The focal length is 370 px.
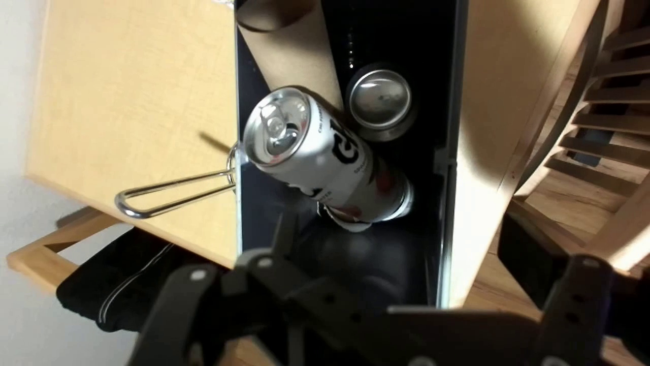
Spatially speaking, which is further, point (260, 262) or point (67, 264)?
point (67, 264)

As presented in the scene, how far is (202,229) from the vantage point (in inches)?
27.55

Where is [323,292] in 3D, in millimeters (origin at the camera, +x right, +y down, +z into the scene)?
(-1, 27, 93)

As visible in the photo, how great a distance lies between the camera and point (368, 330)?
0.260 ft

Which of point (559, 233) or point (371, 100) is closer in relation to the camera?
point (371, 100)

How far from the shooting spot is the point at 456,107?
225 millimetres

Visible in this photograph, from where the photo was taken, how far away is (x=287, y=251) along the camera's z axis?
4.99 inches

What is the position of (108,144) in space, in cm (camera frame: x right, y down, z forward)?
(-42.1, -7.5, 71.4)

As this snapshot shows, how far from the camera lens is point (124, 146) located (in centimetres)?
70.5

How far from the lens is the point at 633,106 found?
0.574 metres

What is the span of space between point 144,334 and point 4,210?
89.2 cm

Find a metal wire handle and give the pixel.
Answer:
[172,195]

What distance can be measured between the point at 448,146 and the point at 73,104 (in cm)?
76.2

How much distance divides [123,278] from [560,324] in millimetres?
760

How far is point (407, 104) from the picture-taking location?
0.317 meters

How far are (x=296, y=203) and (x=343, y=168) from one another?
3.58 inches

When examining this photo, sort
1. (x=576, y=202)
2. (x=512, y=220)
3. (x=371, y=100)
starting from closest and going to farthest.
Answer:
(x=512, y=220) < (x=371, y=100) < (x=576, y=202)

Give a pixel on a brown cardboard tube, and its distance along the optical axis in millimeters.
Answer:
(305, 56), 236 millimeters

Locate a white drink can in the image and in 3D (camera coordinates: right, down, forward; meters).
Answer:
[330, 157], at (0.002, -0.017, 0.247)

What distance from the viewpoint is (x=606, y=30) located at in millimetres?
676
